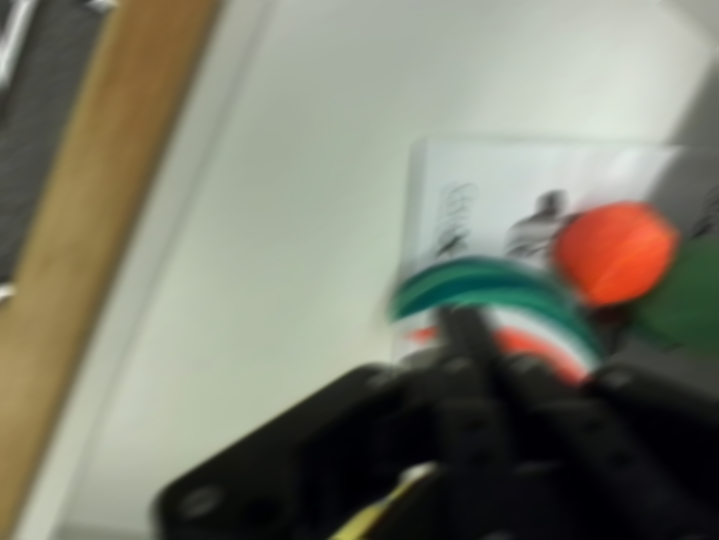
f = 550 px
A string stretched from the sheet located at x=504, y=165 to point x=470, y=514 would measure 215 mm.
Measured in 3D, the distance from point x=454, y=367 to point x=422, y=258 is 149 mm.
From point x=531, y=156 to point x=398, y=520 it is 218 mm.
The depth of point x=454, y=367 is 126 mm.
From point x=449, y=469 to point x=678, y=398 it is 58 mm.
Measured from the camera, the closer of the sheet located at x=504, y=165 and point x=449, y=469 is point x=449, y=469.
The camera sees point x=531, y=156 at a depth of 266 mm.
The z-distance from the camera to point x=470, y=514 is 75 mm.
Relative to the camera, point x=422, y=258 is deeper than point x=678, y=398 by 160 mm.
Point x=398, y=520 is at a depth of 85 mm.
